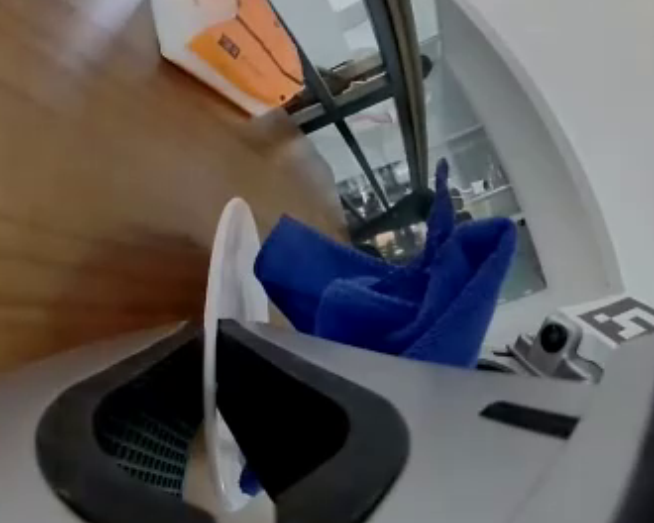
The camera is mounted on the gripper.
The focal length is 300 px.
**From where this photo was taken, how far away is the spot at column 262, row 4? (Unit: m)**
0.192

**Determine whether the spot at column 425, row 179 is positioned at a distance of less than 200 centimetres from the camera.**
Yes

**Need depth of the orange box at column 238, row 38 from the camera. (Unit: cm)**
18.2

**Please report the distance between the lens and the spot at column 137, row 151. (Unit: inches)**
5.2

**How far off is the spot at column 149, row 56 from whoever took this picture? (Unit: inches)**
5.9

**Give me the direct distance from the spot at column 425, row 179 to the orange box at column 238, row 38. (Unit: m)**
1.318

